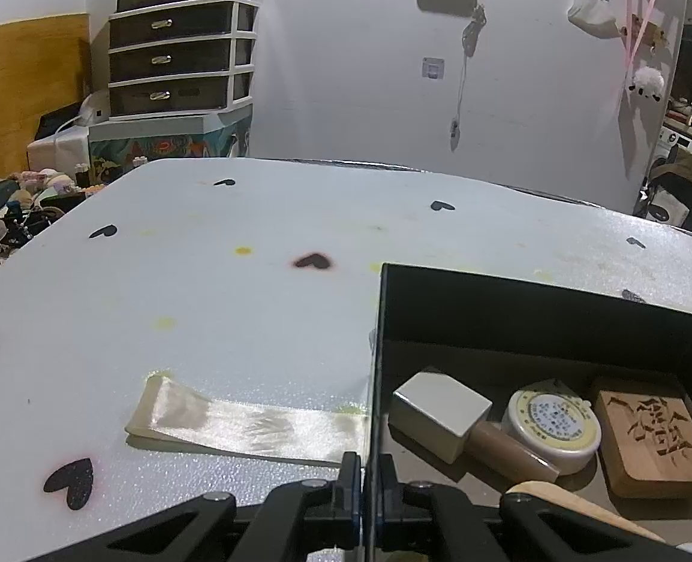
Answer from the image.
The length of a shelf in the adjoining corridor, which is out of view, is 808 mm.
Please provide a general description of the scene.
A white table decorated with dark hearts holds a strip of cream-coloured fabric and a black box containing several small items, including a pale block and a carved wooden-looking block. The dark jaws of a gripper appear at the bottom edge. Behind the table are a set of drawers and a plain pale wall.
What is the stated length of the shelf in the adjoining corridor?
The stated length of the shelf is 808 mm.
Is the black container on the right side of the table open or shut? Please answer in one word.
Open
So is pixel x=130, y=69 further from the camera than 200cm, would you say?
No
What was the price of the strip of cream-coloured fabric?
The photo cannot show that.
